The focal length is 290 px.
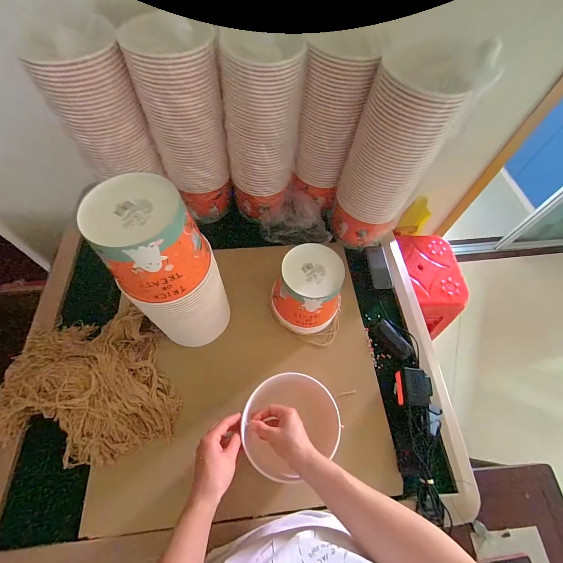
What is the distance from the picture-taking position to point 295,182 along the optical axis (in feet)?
2.584

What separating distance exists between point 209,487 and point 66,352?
42.6 cm

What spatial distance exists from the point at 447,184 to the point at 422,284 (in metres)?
0.608

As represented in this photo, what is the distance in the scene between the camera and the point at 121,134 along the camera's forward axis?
1.861ft

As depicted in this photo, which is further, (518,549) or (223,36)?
(518,549)

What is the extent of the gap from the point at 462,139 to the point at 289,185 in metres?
0.888

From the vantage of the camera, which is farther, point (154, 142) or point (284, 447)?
point (154, 142)

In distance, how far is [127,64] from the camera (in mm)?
510

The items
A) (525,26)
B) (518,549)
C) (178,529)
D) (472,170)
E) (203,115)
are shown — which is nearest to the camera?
(178,529)

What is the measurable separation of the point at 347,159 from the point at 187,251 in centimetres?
44.7

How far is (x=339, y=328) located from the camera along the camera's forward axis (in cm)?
69.5

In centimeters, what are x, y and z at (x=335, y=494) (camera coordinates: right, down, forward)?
(7.3, 29.2, 39.0)

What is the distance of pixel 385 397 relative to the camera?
0.644 meters

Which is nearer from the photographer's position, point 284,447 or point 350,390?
point 284,447

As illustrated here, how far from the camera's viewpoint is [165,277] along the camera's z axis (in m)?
0.408

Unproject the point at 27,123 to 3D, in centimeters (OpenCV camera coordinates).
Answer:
(-82.3, -51.3, 92.5)

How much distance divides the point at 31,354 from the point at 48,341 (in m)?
0.036

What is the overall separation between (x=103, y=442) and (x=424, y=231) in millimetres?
1511

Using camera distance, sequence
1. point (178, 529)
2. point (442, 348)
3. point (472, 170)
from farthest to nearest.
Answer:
point (442, 348) → point (472, 170) → point (178, 529)

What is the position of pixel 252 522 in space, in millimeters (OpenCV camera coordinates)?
(-55, 450, 533)

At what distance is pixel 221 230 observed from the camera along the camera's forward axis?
830 mm

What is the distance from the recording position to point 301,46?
52.9 centimetres

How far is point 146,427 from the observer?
22.38 inches
